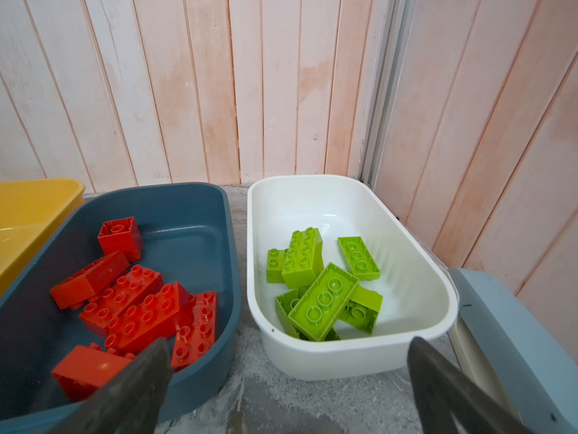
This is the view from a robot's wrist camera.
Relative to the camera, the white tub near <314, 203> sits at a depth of 37.2 centimetres.
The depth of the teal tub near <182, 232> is 33.4 centimetres.
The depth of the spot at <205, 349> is 19.1 centimetres.
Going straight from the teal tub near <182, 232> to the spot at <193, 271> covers 7.3 centimetres.
